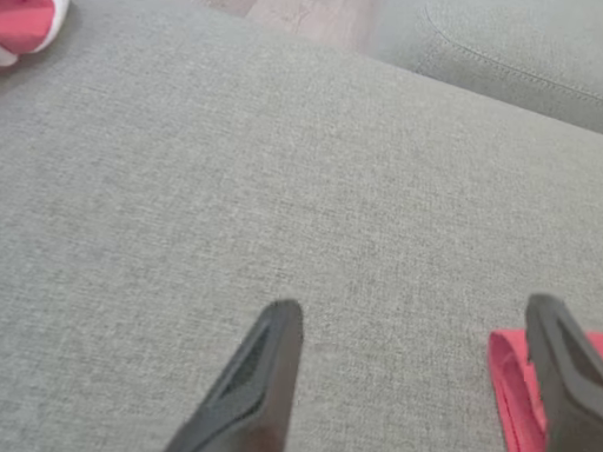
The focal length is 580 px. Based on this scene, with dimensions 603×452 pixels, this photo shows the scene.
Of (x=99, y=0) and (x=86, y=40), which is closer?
(x=86, y=40)

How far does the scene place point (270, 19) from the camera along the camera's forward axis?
1.34 meters

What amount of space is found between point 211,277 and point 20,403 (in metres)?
0.07

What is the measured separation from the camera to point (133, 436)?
16.4 cm

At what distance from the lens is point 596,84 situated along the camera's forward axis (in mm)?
583

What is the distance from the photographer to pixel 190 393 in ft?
0.57

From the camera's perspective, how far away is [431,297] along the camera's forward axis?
0.717 feet

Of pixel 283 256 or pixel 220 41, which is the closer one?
pixel 283 256

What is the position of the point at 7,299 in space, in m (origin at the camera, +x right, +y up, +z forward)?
(-0.087, -0.023, 0.189)

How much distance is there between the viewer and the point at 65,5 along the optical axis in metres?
0.31

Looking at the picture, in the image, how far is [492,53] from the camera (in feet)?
1.92

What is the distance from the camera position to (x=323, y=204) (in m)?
0.25

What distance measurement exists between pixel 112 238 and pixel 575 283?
0.620 feet

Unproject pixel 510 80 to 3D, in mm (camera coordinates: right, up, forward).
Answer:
(215, 152, 579)

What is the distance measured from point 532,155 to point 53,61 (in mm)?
255

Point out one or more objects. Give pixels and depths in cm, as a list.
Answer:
- grey seat cushion (551, 17): 63.6 cm

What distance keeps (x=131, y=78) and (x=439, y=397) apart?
0.21 meters

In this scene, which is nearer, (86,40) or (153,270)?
(153,270)
